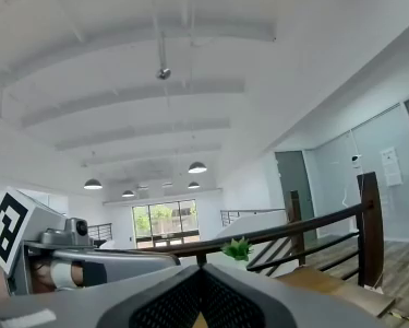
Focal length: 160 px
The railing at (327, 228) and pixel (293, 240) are 2.19 metres apart.
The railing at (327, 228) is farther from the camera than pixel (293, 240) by 1.18 metres.
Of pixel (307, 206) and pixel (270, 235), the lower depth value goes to pixel (270, 235).
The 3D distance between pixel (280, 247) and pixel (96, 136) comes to 5.58 metres.
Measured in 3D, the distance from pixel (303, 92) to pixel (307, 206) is 3.12 metres.
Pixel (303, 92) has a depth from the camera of 2.06 metres.
